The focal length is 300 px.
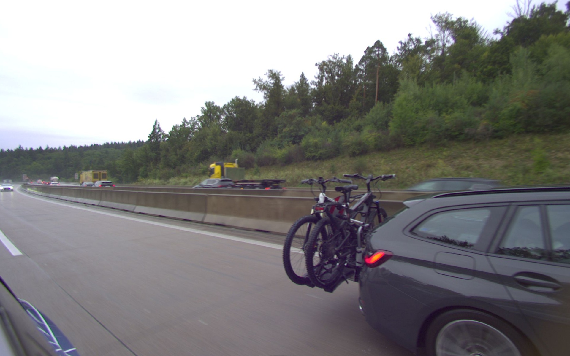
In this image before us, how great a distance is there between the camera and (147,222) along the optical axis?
11463 mm

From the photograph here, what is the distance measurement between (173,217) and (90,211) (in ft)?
24.6

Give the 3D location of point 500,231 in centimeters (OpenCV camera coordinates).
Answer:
(146, 35, 196)

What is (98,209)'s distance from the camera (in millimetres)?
17732

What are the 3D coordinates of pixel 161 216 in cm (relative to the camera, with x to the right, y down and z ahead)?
(-501, 162, 1248)

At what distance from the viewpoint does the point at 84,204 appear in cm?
2073

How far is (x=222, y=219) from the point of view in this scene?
9812mm

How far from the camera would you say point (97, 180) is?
213 ft

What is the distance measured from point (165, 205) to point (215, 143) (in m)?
68.6

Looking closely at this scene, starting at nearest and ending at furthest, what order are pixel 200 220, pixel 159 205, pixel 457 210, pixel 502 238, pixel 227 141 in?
pixel 502 238
pixel 457 210
pixel 200 220
pixel 159 205
pixel 227 141

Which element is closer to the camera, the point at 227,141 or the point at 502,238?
the point at 502,238

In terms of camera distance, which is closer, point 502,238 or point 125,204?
point 502,238

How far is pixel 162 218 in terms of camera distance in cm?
1241

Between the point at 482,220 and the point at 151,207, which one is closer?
the point at 482,220

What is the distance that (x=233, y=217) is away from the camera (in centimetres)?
953

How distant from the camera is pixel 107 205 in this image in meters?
17.7

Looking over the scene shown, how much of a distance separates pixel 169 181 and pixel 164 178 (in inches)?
143

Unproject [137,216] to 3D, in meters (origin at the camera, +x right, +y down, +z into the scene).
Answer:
(-6.59, 1.78, 13.70)

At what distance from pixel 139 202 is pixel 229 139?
2564 inches

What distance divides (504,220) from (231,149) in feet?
248

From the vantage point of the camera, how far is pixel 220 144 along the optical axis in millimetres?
75153

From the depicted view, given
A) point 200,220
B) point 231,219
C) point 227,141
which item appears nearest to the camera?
point 231,219

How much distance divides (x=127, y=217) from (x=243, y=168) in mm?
15870
